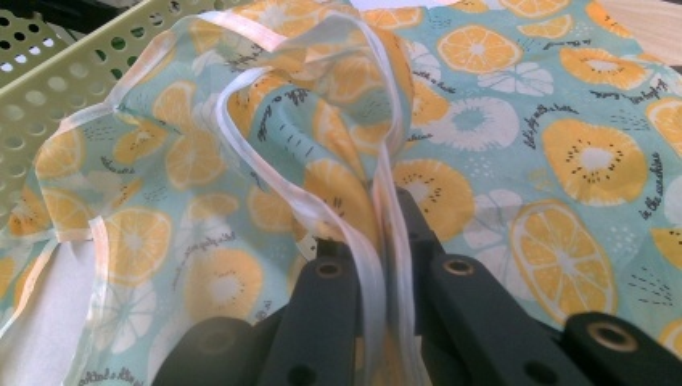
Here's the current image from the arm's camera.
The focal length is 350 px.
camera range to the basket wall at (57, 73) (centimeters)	21.2
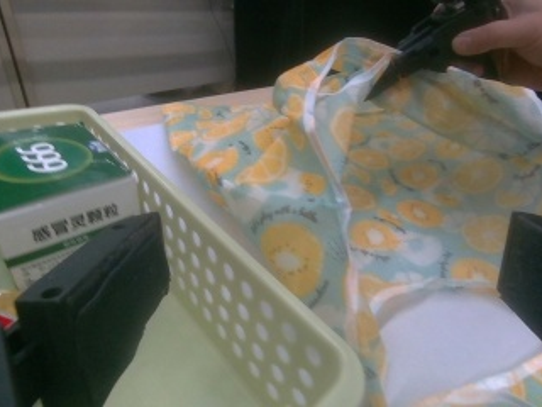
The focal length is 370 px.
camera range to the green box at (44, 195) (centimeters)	20.7
